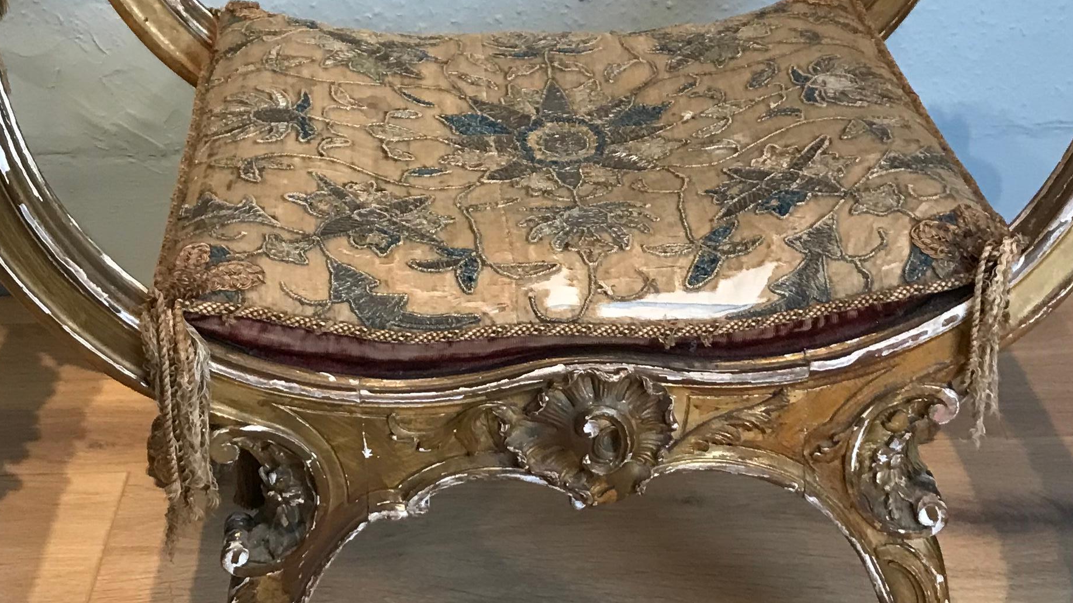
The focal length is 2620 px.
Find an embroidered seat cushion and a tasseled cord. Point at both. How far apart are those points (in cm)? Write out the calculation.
Embroidered seat cushion: at (559, 189), depth ≈ 149.3 cm
Tasseled cord: at (179, 413), depth ≈ 139.9 cm
Gap across the image ≈ 23.7 cm
Depth gap = 149.3 - 139.9 = 9.4 cm
Total distance = √(gap across the image² + depth gap²) = √(23.7² + 9.4²) = 25.5 cm
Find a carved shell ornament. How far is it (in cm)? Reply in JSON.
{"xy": [592, 435], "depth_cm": 141.9}
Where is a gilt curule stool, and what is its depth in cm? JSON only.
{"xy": [563, 168], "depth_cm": 152.3}
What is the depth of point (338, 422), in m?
1.420
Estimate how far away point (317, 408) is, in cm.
141.3
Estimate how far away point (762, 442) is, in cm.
146.1
